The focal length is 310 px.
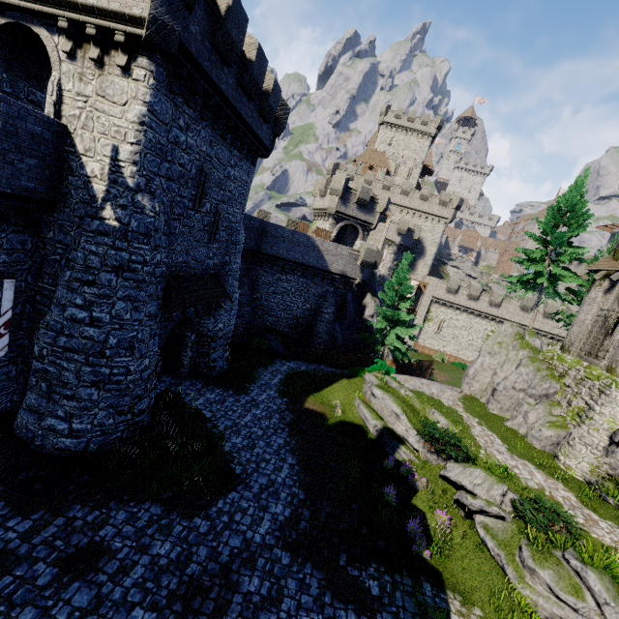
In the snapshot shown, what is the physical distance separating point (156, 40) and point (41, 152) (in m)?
5.05

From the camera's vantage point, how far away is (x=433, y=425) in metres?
14.9

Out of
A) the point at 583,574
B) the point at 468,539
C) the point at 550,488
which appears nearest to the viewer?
the point at 583,574

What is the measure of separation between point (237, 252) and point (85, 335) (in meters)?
10.5

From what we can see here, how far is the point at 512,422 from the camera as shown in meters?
19.1

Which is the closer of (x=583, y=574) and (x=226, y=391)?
(x=583, y=574)

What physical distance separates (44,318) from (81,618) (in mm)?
8919

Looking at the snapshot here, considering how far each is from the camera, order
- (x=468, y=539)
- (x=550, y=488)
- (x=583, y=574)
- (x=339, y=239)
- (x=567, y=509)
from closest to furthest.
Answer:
(x=583, y=574) → (x=468, y=539) → (x=567, y=509) → (x=550, y=488) → (x=339, y=239)

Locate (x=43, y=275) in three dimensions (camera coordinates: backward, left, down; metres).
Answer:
(-11.45, 9.85, -1.27)

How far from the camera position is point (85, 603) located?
7.35 meters

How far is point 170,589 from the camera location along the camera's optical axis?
8086mm

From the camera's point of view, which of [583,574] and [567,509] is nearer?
[583,574]

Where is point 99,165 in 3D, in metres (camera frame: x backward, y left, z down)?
(-10.45, 7.10, -4.85)

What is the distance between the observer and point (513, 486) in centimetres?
1338

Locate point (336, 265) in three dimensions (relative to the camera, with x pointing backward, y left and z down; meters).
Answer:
(-28.80, -2.47, -4.09)

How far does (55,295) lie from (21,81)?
843 centimetres

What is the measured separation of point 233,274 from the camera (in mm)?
19656

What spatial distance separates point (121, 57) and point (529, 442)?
2532 cm

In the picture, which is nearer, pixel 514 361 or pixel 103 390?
pixel 103 390

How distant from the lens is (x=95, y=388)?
36.4 ft

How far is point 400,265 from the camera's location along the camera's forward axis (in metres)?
26.2

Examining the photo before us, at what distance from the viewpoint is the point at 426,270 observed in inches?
1976

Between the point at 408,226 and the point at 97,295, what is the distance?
43.2m
